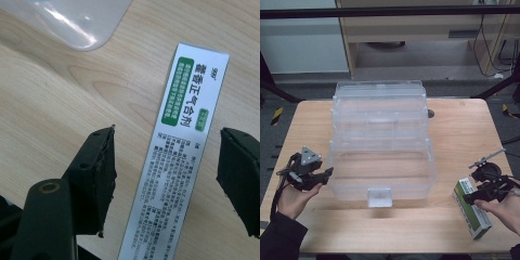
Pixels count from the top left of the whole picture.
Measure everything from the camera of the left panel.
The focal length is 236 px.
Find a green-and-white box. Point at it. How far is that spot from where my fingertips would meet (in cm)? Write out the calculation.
Where the fingertips would meet: pixel (165, 143), depth ≈ 11.2 cm
Green-and-white box: pixel (172, 162), depth ≈ 11.7 cm
Ahead = object depth - fingertip depth = 11.7 - 11.2 = 0.5 cm
Right of the fingertips ≈ 0.4 cm
Down from the fingertips ≈ 1.0 cm
Distance = √(ahead² + right² + down²) = √(0.5² + 0.4² + 1.0²) = 1.2 cm
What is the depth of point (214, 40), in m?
0.21
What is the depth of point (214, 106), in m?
0.12
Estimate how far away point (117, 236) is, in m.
0.21
